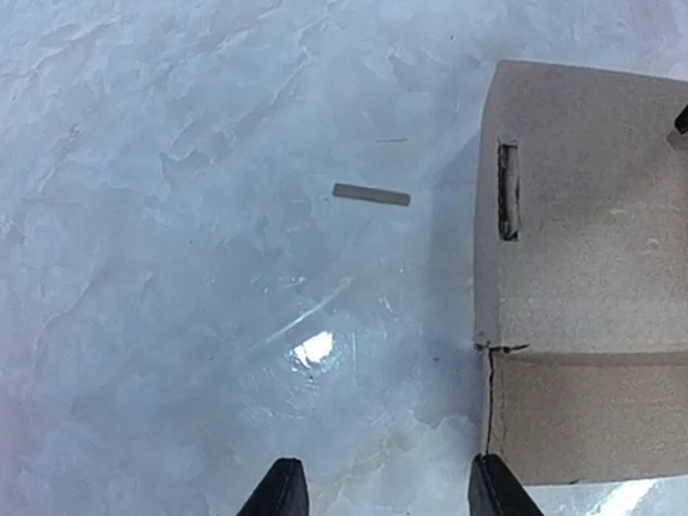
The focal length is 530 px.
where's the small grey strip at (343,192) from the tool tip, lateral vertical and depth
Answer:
15 mm to the left, 5 mm up and 129 mm forward, relative to the hand.
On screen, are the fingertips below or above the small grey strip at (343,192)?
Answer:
The fingertips appear below the small grey strip at (343,192) in the camera image.
